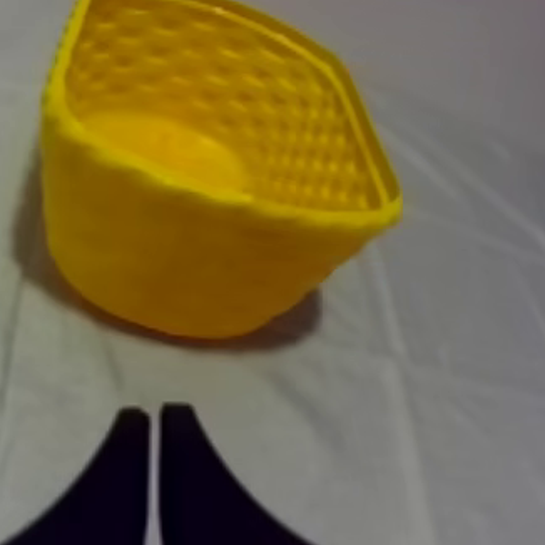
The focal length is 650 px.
**Teleop here, how wide is the yellow basket so I can set the jaws?**
Best guess: 6.0 inches.

**Depth to the yellow basket, please.**
Estimated at 10.6 inches.

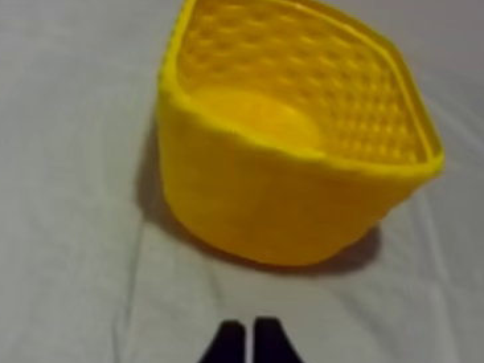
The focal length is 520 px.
**Teleop here, how wide is the basket so I can set the jaws?**
Best guess: 6.1 inches.

**Depth to the basket, please.**
Estimated at 9.4 inches.

